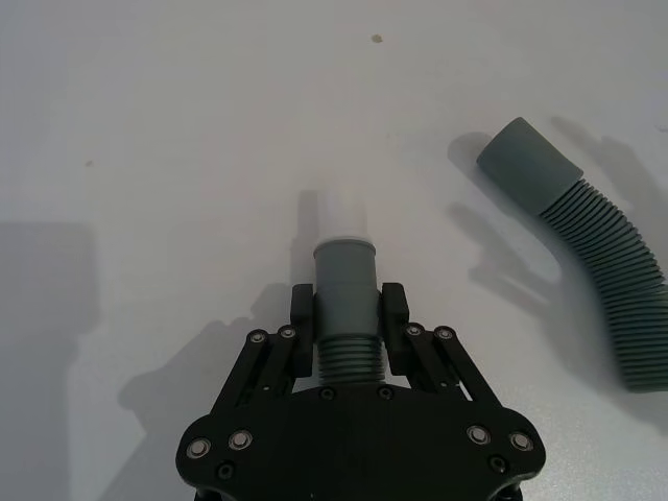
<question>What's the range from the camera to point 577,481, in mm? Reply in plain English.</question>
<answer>The depth of point 577,481 is 184 mm.</answer>
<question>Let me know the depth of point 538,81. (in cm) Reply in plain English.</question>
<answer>The estimated depth of point 538,81 from the camera is 25.1 cm.</answer>
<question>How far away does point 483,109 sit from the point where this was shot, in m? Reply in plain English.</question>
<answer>The distance between the lens and point 483,109 is 0.236 m.</answer>
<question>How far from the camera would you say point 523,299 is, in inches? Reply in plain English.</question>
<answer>The distance from the camera to point 523,299 is 8.1 in.</answer>
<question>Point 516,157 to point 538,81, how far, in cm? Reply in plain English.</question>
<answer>Point 516,157 and point 538,81 sit about 8.6 cm from each other.</answer>
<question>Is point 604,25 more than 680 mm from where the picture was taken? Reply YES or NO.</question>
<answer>NO.</answer>
